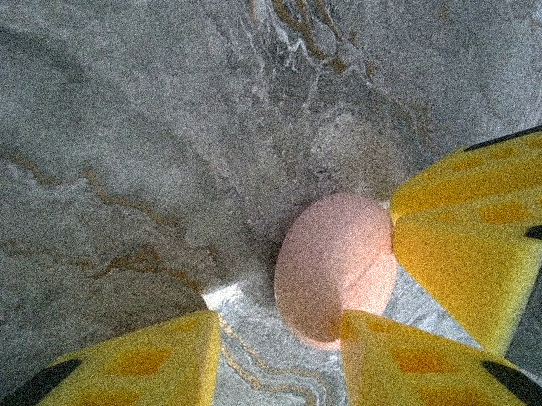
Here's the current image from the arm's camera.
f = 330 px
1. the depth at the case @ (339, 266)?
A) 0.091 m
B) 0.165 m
A
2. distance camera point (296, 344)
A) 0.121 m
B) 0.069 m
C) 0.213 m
A
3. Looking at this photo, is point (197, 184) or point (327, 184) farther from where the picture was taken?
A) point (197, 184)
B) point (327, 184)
B
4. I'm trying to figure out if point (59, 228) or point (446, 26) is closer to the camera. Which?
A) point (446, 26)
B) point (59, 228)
B
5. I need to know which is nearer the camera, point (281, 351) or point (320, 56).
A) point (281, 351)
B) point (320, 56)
B
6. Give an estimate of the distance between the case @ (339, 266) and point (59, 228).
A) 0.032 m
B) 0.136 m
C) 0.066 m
C
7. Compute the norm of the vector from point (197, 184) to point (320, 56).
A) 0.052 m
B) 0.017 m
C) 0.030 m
A
